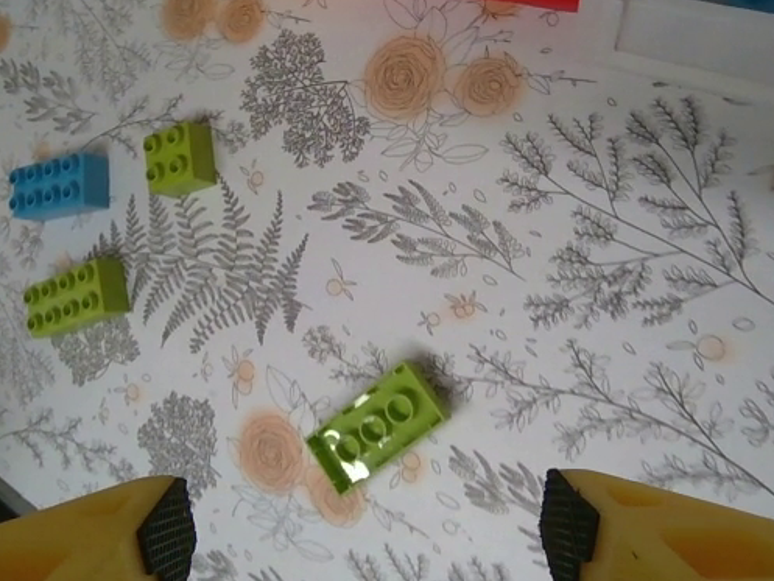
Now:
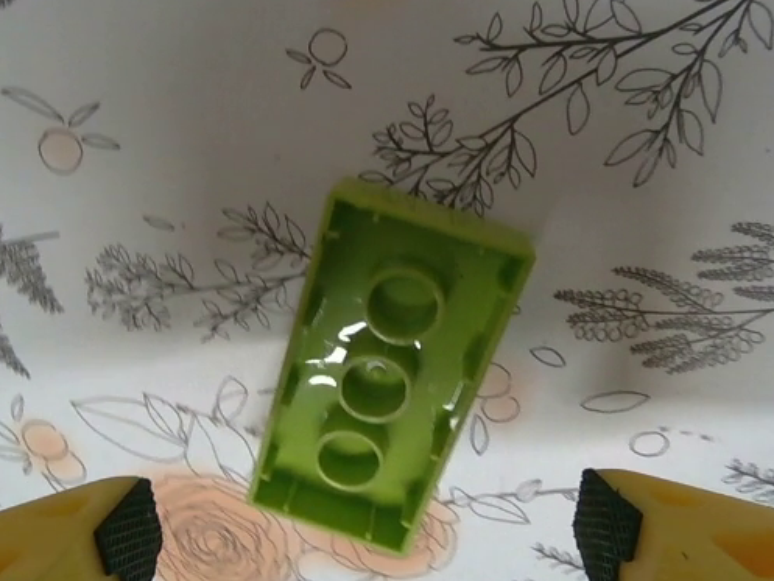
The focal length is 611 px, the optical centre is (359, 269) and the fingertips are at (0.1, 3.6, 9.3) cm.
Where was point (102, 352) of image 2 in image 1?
[293, 356]
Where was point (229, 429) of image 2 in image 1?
[313, 414]
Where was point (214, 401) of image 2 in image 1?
[316, 400]
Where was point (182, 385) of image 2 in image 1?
[310, 387]
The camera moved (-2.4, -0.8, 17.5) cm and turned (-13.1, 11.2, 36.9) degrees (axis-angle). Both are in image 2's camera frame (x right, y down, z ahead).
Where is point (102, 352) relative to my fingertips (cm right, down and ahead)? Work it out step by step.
Same point in image 1: (293, 356)
Lens distortion: small
With the camera's turn undone = (293, 356) rotated by (13.1, -11.2, -36.9) degrees = (202, 286)
Parallax in x = 202 − 102 = 100 px
Pixels from centre = 202 − 359 = -157 px
Depth = (focal length × move right − pixels from centre × move ahead) ÷ parallax = (611 × (-2.4) − (-157) × 17.5) ÷ 100 = (-1466.4 − (-2747.5)) ÷ 100 = 1281.1 ÷ 100 = 12.8 cm
Right of the camera = (x − centre x) × depth ÷ focal length = (102 − 359) × 12.8 ÷ 611 = -5.4 cm
Down from the camera = (y − centre y) × depth ÷ focal length = (352 − 269) × 12.8 ÷ 611 = 1.7 cm
From the fingertips = (right, down, depth) − fingertips = (-5.4, 1.7, 12.8) − (0.1, 3.6, 9.3) = (-5.5, -1.9, 3.5) cm
Is that point where the fingertips would close? no
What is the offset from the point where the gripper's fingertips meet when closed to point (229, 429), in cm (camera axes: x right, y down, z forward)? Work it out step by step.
Same point in image 1: (313, 414)
Lens distortion: small
With the camera's turn undone = (313, 414) rotated by (13.1, -11.2, -36.9) degrees = (254, 318)
Parallax in y = 318 − 429 = -111 px
Pixels from centre = 318 − 269 = 49 px
Depth = (focal length × move down − pixels from centre × move ahead) ÷ parallax = (611 × (-0.8) − 49 × 17.5) ÷ (-111) = (-488.8 − 857.5) ÷ (-111) = -1346.3 ÷ (-111) = 12.1 cm
Right of the camera = (x − centre x) × depth ÷ focal length = (229 − 359) × 12.1 ÷ 611 = -2.6 cm
Down from the camera = (y − centre y) × depth ÷ focal length = (429 − 269) × 12.1 ÷ 611 = 3.2 cm
From the fingertips = (right, down, depth) − fingertips = (-2.6, 3.2, 12.1) − (0.1, 3.6, 9.3) = (-2.7, -0.4, 2.8) cm
Is that point where the fingertips would close? no
